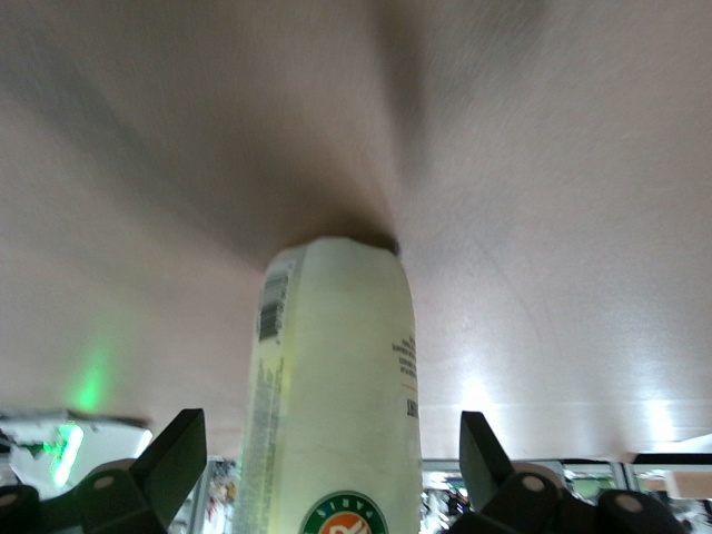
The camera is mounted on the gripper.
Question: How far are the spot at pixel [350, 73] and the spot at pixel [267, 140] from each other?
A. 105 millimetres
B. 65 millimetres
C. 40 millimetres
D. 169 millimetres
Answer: C

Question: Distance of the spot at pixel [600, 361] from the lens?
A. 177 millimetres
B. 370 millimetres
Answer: B

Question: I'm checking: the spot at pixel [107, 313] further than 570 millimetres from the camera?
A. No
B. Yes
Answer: A

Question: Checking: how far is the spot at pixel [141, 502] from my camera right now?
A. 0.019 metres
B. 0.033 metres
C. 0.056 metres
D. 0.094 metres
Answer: D

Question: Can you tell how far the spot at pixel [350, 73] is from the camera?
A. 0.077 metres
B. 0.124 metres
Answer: B

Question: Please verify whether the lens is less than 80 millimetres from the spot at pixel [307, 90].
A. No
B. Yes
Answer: A

